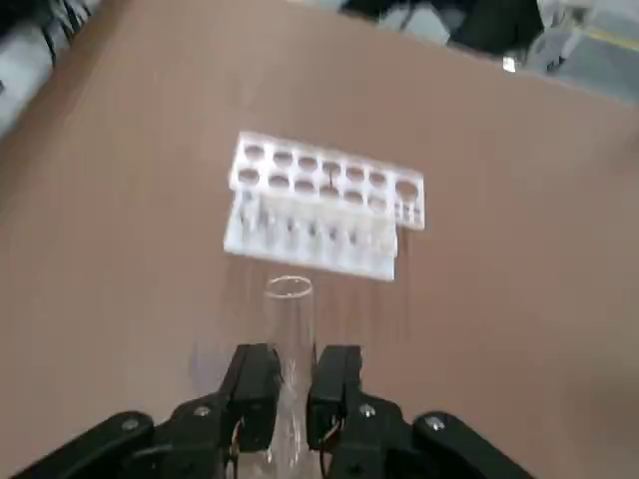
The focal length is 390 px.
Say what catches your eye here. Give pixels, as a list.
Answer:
- test tube (289, 343)

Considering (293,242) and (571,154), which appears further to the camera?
(571,154)

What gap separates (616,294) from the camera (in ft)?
1.92

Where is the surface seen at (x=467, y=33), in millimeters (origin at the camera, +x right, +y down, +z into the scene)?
(513, -744, 1353)

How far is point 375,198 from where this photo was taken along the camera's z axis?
0.44 m

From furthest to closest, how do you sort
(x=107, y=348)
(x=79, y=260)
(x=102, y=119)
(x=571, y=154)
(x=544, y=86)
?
1. (x=544, y=86)
2. (x=571, y=154)
3. (x=102, y=119)
4. (x=79, y=260)
5. (x=107, y=348)

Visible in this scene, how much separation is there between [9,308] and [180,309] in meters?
0.17

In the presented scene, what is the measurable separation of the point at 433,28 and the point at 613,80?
4.052 feet

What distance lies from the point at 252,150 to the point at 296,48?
34.6cm

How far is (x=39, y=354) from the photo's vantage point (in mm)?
376

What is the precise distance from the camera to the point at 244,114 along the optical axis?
58.1 centimetres

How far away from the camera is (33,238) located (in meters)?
0.43

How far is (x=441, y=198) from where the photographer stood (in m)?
0.59

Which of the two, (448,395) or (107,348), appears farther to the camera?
(448,395)

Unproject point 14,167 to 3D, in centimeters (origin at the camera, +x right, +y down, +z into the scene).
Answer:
(-37.0, -9.2, 46.0)

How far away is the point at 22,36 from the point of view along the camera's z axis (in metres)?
0.54

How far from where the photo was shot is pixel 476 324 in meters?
0.50

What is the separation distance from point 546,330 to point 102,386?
545 mm
